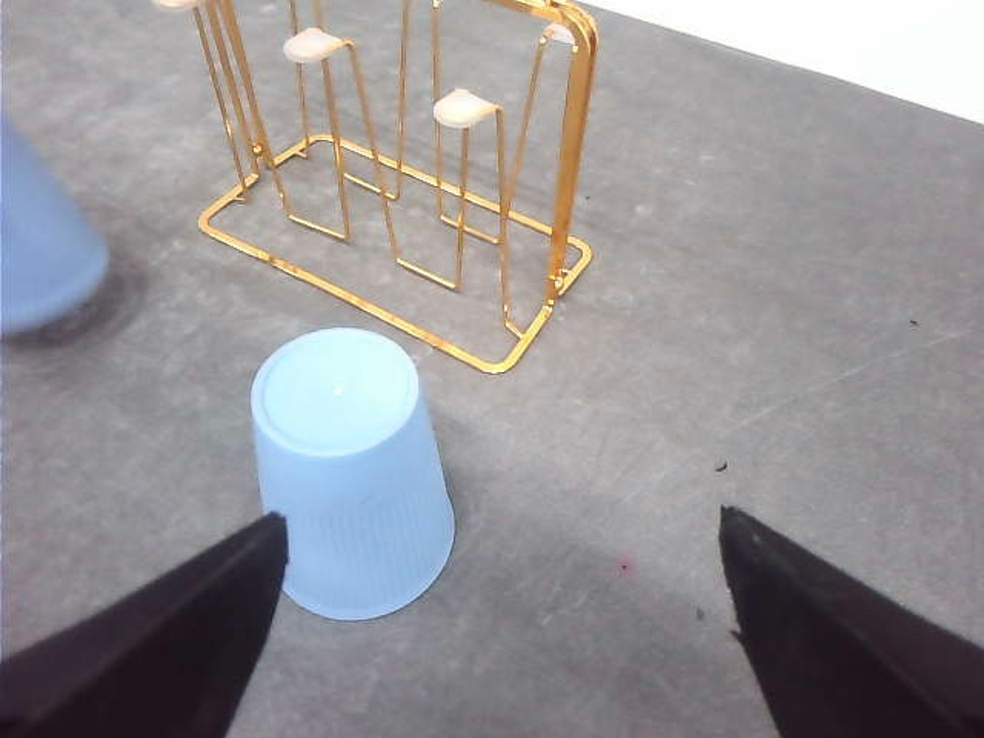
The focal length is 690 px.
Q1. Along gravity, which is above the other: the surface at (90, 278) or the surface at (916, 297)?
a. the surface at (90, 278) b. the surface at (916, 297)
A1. a. the surface at (90, 278)

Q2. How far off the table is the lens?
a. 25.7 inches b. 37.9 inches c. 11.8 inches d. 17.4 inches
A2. c. 11.8 inches

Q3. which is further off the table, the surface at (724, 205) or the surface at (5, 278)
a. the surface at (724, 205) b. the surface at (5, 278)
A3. b. the surface at (5, 278)

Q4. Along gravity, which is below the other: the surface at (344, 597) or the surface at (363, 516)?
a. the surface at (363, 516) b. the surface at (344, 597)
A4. b. the surface at (344, 597)

